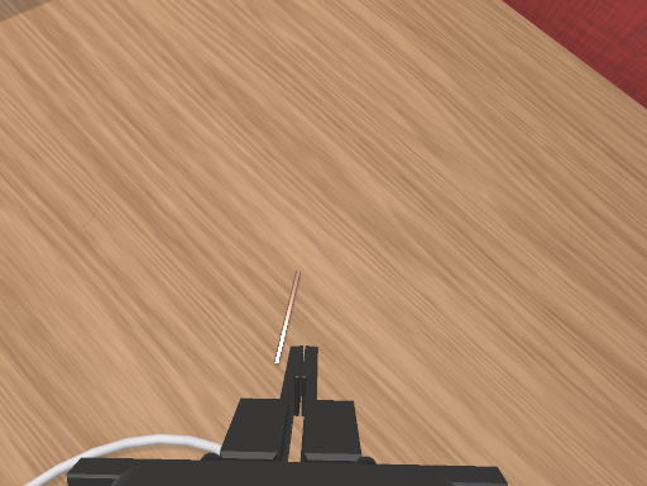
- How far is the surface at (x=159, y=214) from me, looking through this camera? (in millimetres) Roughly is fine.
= 296
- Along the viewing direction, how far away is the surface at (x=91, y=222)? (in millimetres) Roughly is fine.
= 285
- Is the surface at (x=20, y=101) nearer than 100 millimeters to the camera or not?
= no
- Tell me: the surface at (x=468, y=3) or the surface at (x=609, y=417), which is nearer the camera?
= surface at (x=609, y=417)
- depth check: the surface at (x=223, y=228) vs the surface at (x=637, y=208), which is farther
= surface at (x=637, y=208)
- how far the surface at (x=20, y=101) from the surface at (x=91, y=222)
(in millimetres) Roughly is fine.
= 133
